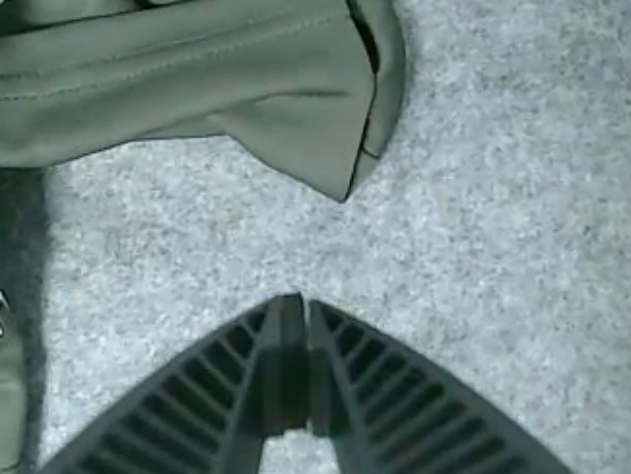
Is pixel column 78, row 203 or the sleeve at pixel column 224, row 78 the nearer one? the sleeve at pixel column 224, row 78
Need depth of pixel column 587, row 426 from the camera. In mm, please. 272 millimetres
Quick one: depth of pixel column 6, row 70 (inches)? 9.4 inches
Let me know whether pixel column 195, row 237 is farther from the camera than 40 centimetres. nope
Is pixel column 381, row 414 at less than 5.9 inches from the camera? yep
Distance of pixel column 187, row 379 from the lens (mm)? 114 millimetres
